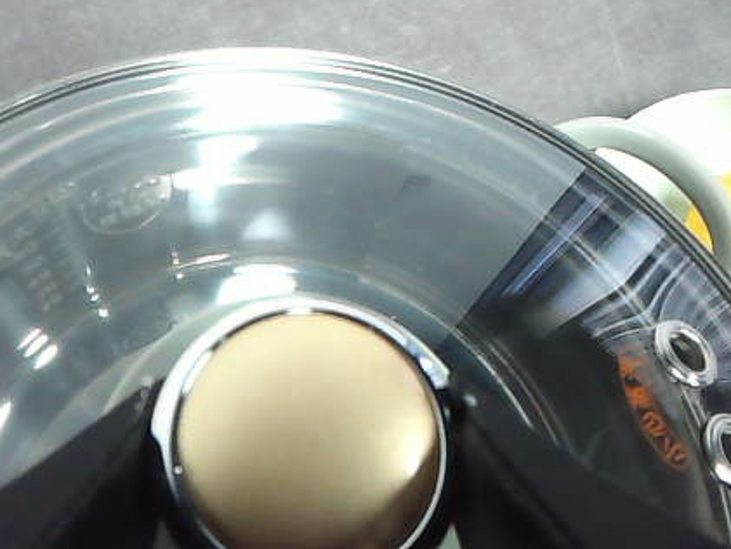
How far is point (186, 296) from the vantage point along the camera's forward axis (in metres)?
0.197

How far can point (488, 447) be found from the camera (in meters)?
0.105

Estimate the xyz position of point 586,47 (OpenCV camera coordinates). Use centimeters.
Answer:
(11.7, -12.1, 42.7)

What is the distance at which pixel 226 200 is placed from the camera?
0.641 ft

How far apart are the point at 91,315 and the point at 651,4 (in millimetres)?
378

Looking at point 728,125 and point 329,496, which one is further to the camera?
point 728,125

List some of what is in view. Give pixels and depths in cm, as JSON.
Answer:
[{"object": "round knob", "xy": [308, 449], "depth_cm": 10.5}]

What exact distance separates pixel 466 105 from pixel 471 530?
115 mm

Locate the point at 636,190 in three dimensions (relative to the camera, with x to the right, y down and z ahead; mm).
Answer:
(64, -20, 193)

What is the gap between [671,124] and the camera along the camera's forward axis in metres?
0.395

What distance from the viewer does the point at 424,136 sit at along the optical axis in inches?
7.71

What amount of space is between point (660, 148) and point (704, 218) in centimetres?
2.5

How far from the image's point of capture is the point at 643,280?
0.190 meters

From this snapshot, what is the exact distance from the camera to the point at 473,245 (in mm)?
200

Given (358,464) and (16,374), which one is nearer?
(358,464)

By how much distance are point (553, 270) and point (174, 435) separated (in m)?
0.117

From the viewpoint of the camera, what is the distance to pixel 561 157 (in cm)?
19.6

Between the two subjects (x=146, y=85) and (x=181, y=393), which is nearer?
(x=181, y=393)
